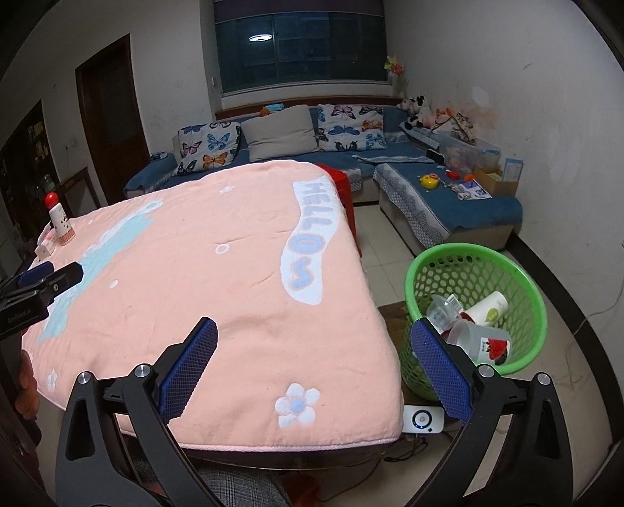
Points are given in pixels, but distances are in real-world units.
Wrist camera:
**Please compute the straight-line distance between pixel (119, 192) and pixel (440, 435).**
It's about 336.6 cm.

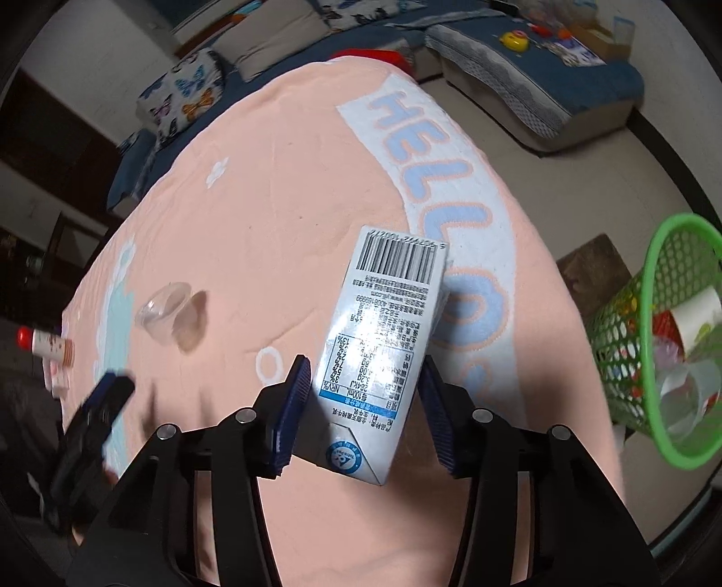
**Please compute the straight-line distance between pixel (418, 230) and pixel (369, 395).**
It's about 13.0 cm.

